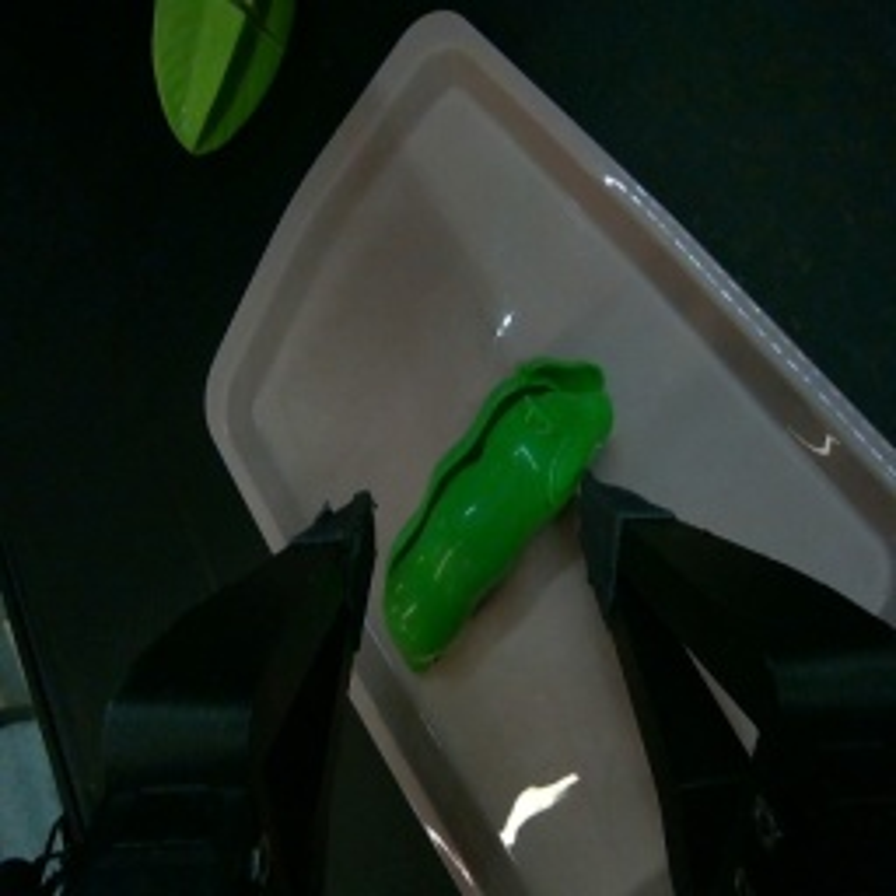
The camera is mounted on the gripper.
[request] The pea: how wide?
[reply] ~2.9 cm
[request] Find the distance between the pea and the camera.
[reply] ~14.6 cm
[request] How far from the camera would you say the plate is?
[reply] ~20.3 cm
